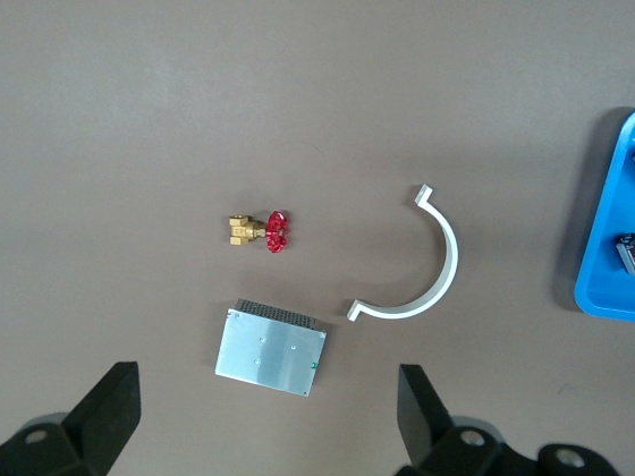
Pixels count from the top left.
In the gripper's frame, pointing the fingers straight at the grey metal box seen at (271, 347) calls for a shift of 0.9 in left and 5.3 in down.
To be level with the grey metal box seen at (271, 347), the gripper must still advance 15.6 in.
